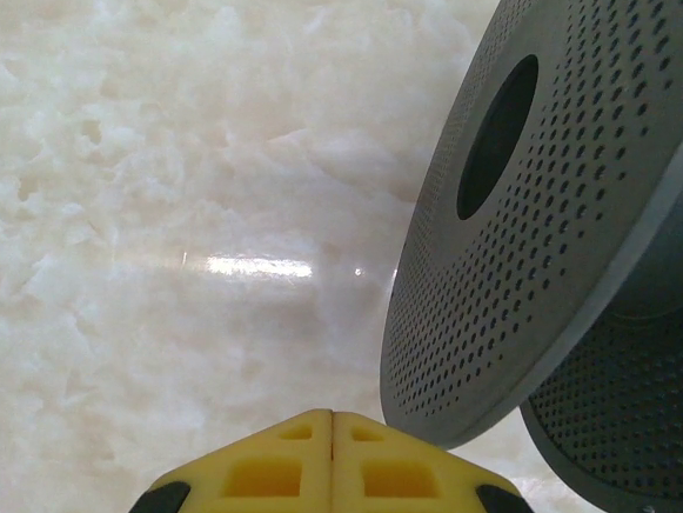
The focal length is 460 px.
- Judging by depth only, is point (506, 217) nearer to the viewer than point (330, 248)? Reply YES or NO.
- YES
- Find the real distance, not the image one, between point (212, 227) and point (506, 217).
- 7.0in
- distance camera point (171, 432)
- 10.1in
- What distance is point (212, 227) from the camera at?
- 10.0in
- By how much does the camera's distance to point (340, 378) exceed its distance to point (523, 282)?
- 6.2in
